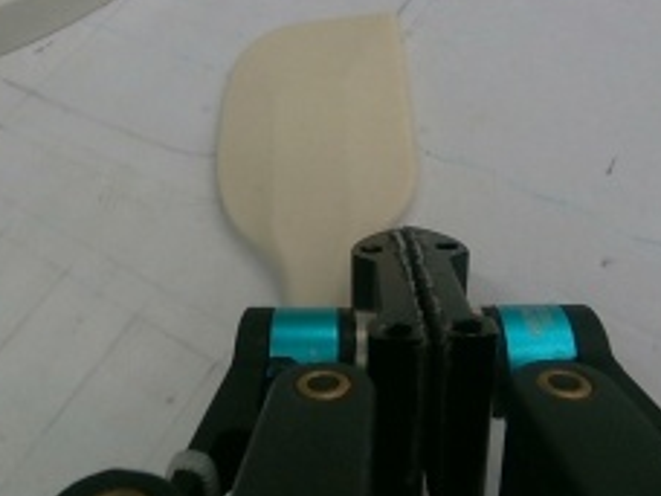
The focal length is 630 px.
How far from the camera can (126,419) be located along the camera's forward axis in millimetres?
110

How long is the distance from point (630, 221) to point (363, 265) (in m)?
0.057

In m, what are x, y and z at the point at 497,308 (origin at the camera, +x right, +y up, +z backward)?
(0.022, -0.008, -0.084)

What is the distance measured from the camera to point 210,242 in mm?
126

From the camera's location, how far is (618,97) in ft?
0.433

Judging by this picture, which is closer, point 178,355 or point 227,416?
point 227,416

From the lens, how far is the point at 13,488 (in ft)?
0.349

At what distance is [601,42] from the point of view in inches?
5.51

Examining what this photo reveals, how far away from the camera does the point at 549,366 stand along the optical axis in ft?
0.235

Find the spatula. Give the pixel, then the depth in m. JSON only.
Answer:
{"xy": [317, 143], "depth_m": 0.135}

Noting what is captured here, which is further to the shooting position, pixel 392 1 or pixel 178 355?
pixel 392 1

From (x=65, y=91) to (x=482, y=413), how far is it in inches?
4.95

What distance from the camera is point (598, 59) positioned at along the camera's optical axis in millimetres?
138

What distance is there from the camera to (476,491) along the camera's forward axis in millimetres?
77

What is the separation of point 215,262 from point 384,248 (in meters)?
0.041

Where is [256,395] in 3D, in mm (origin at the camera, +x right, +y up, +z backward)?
(-9, -18, -77)

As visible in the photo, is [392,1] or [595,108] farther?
[392,1]

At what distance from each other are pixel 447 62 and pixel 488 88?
0.46 inches
